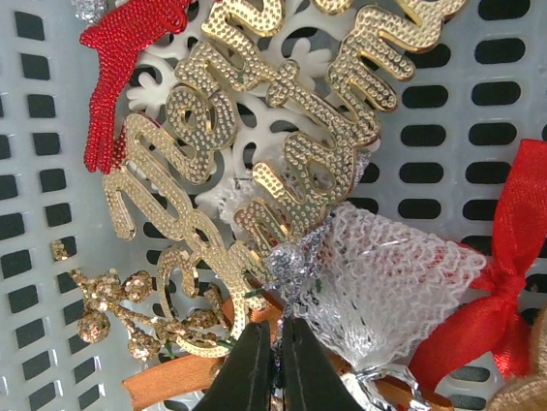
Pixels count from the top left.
Please determine how far apart the basket floor near (x=18, y=167) and the gold berry sprig near (x=114, y=308) are. A rough figure will do. Say it as you would aloud.
Answer:
forty-nine millimetres
What distance separates the red reindeer near (x=144, y=33) from the orange ribbon near (x=173, y=381)? A rough figure will do. Say it as you would aloud.
Answer:
one hundred seven millimetres
Looking at this photo, what's the depth of the red bow near (x=521, y=255)? A rough figure will do. Say it as you would aloud.
Answer:
ninety-two millimetres
From the viewpoint of this shot, is the basket floor near (x=18, y=167) under 200 millimetres away?
Answer:
yep
Give me the range from the camera to the orange ribbon near (x=173, y=381). A rough figure will do. Say it as you would aloud.
Answer:
one hundred twenty-five millimetres
